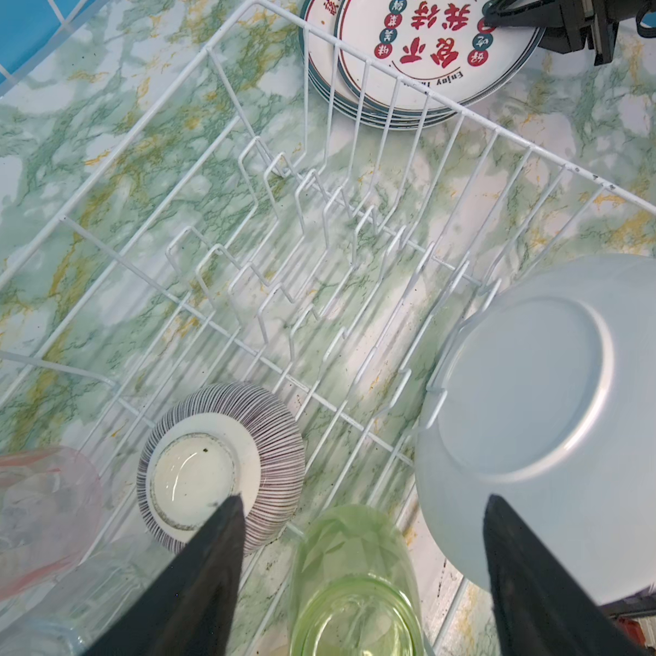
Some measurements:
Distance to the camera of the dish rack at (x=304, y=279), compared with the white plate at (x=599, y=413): farther.
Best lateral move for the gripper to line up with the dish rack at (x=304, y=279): left.
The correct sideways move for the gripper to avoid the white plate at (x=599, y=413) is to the left.
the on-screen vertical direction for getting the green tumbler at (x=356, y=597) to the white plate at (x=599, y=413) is up
